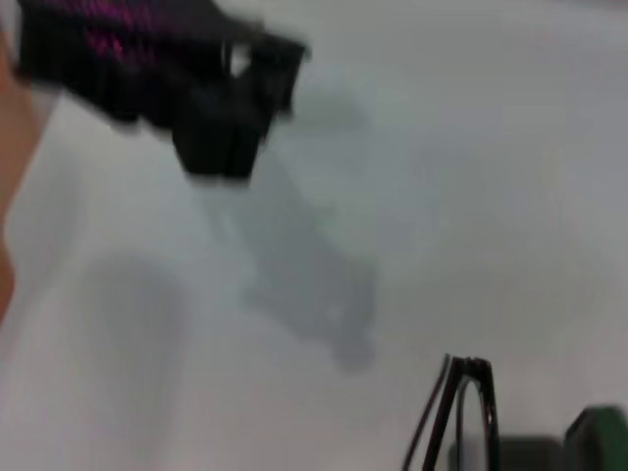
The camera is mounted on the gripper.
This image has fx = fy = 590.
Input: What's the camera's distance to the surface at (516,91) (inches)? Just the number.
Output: 22.2
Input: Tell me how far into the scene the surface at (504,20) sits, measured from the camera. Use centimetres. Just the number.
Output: 62.5
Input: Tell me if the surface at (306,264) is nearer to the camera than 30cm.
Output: No
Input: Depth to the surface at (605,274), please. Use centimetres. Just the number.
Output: 45.0
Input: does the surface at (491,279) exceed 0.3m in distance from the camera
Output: Yes
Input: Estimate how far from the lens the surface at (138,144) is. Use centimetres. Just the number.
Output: 46.7
